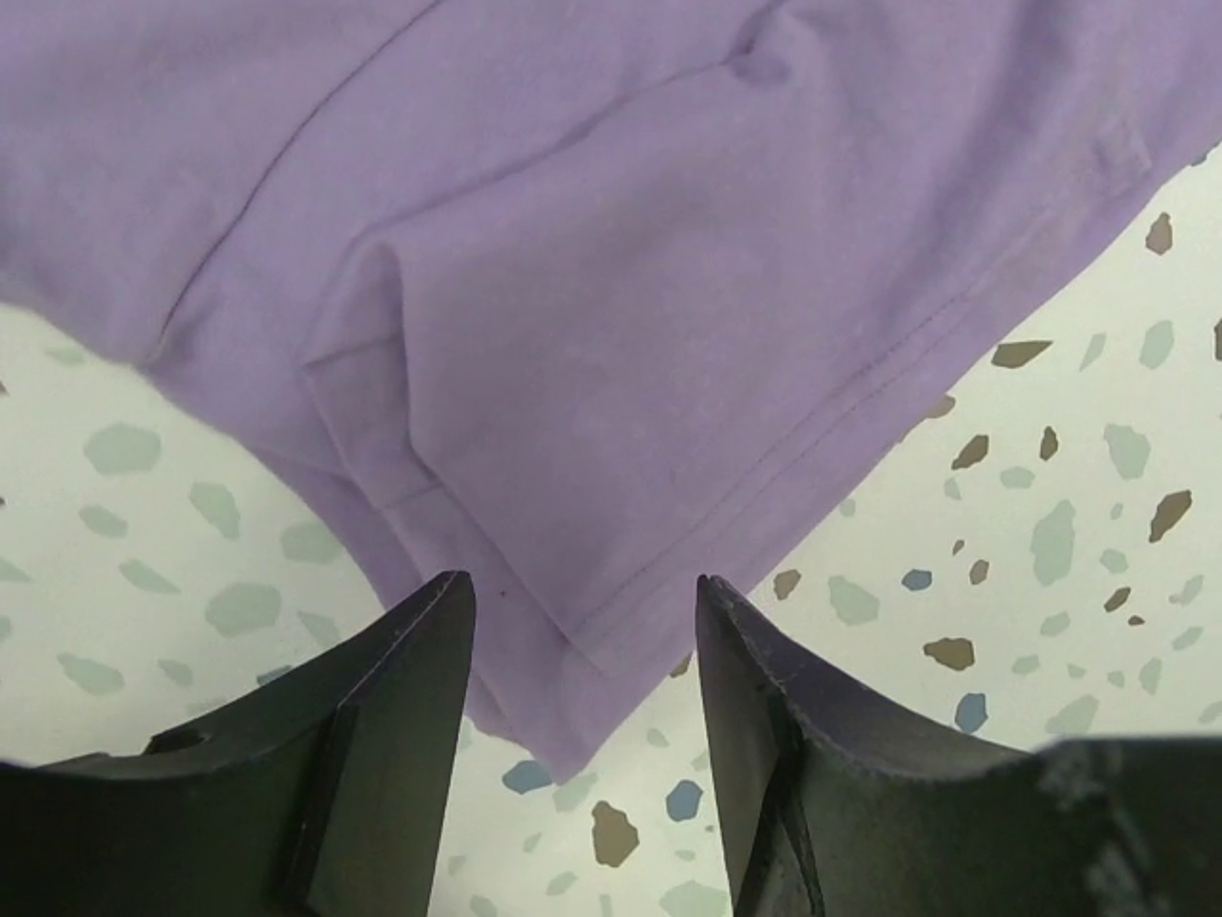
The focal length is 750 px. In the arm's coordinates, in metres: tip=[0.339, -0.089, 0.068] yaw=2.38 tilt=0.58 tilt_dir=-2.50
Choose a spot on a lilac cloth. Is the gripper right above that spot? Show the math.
Lilac cloth: at (569, 291)
Going straight down, the gripper lands at: (571, 523)
Gap right in the picture ≈ -0.001 m
Gap up in the picture ≈ 0.056 m
Picture right, in the arm's axes = (cos(yaw), sin(yaw)) = (cos(2.38), sin(2.38)) = (-0.724, 0.690)
Picture up, in the arm's axes = (-sin(yaw), cos(yaw)) = (-0.690, -0.724)
Move = gap right · picture right + gap up · picture up = -0.001 · (-0.724, 0.690) + 0.056 · (-0.690, -0.724) = (-0.038, -0.041) m
New position = tip + move = (0.339, -0.089) + (-0.038, -0.041) = (0.301, -0.130) m
Distance to move = √((-0.038)² + (-0.041)²) = 0.056 m
Lined up (within 0.02 m)? 0.056 ≥ 0.02, so no
